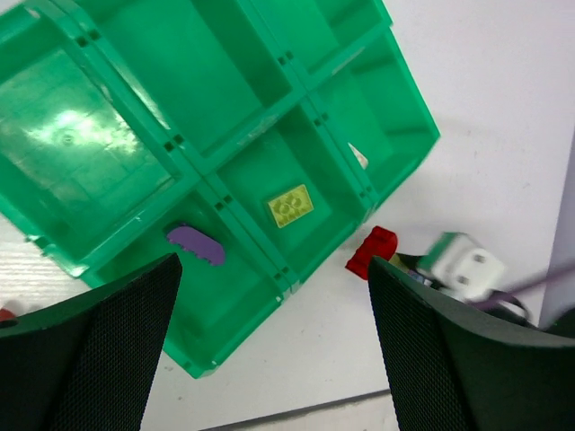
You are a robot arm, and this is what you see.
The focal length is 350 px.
### If you covered the half of the photo that does show the purple lego at (192, 241), which half would stay visible, right or left?
Right

### From which side should air be blown at the green tray at (154, 116) to move it toward the photo's middle, left or right?
Left

### If the gripper moves left in the camera's view, relative to the purple lego at (192, 241) is it heading away from it or toward it?
Toward it

